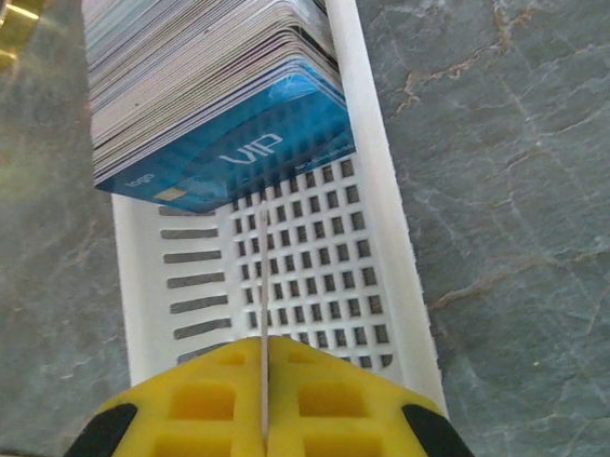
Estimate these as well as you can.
Do your fingertips sit left of the long white perforated plastic tray at pixel column 346, row 294? (Y/N)
Answer:
Y
Would the fingertips overshoot the level of the long white perforated plastic tray at pixel column 346, row 294 were the gripper moved 0.02 m forward along its axis? (Y/N)
Answer:
N
